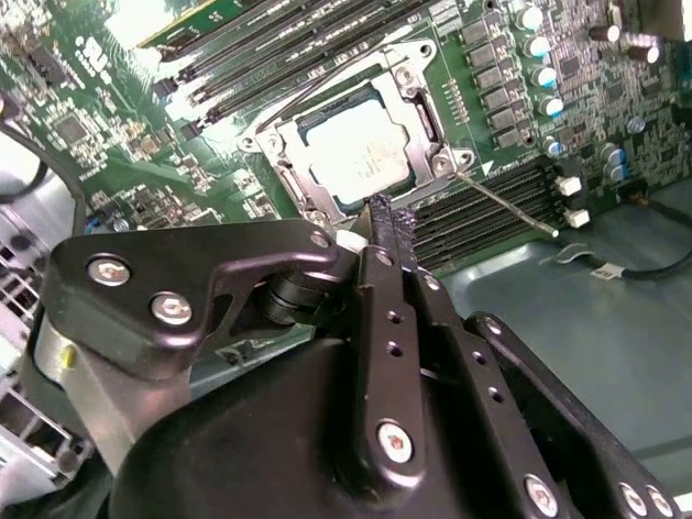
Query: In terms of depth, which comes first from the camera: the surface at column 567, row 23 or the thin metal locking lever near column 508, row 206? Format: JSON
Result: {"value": "surface at column 567, row 23"}
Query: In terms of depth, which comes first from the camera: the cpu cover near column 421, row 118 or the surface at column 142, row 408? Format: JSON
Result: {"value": "surface at column 142, row 408"}
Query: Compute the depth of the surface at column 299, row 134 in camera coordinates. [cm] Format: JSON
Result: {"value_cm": 20.7}
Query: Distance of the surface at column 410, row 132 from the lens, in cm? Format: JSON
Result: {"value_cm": 20.7}
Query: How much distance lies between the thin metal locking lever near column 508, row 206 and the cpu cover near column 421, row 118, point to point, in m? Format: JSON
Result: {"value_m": 0.066}
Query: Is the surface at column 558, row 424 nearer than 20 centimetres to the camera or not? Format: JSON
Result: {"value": true}
